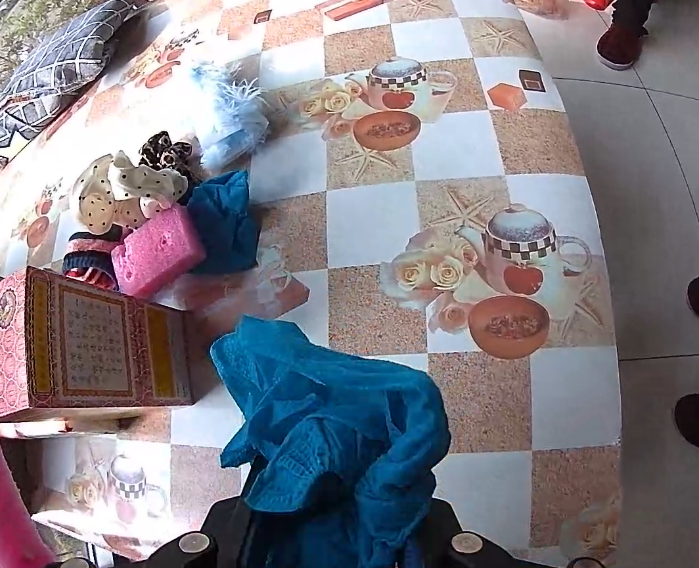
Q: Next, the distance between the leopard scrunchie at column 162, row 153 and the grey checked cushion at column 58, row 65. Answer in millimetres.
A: 284
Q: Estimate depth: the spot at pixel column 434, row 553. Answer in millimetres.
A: 68
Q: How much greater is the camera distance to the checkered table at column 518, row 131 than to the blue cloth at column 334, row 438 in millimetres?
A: 192
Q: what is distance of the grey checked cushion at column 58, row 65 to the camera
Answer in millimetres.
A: 375
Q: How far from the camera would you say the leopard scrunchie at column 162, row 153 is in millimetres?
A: 325
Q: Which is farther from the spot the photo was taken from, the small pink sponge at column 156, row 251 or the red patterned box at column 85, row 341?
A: small pink sponge
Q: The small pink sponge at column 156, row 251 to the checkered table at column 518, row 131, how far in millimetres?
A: 281
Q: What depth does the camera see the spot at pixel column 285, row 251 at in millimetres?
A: 295
